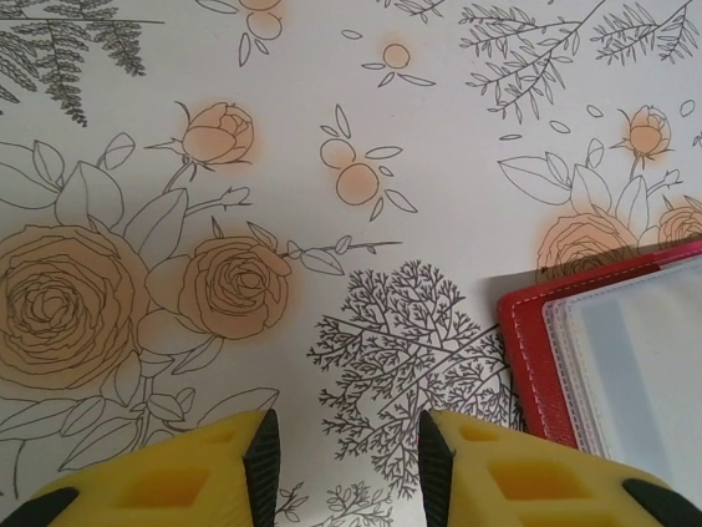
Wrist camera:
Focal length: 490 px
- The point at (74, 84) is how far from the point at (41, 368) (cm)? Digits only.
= 7.0
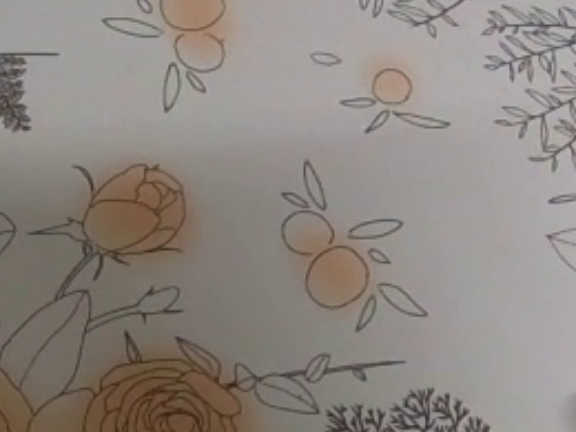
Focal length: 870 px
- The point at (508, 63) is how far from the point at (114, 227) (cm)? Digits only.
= 9.0
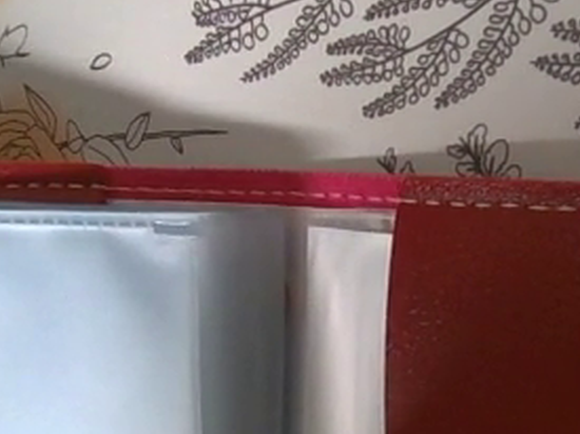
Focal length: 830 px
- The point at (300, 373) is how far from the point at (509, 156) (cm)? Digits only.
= 3.6
